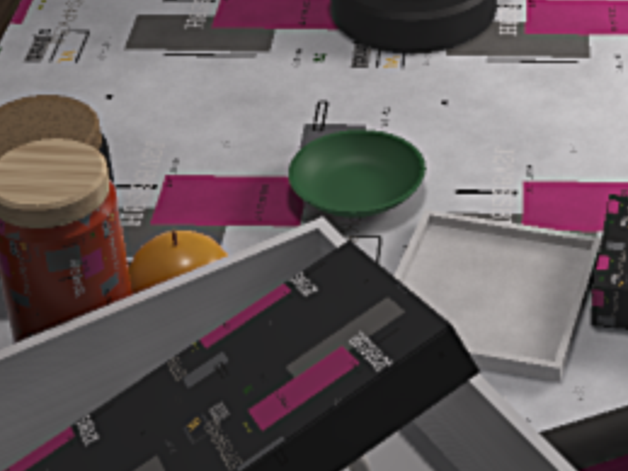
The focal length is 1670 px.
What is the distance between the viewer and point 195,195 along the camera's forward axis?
1082mm

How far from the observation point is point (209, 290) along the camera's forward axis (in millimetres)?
911

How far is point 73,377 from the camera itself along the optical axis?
35.23 inches

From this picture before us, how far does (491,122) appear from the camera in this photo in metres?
1.125

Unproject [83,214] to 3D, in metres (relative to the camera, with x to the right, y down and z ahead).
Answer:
(-0.113, -0.011, 0.857)

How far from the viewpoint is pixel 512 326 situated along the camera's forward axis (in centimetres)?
96.1

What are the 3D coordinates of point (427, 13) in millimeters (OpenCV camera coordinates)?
(79, -156, 1174)

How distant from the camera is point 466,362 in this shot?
67.5cm

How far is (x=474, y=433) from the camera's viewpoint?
33.26 inches

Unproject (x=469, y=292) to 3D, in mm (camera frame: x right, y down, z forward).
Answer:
(91, 34, 987)

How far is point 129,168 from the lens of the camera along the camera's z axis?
43.63 inches

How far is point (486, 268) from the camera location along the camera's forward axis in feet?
3.289
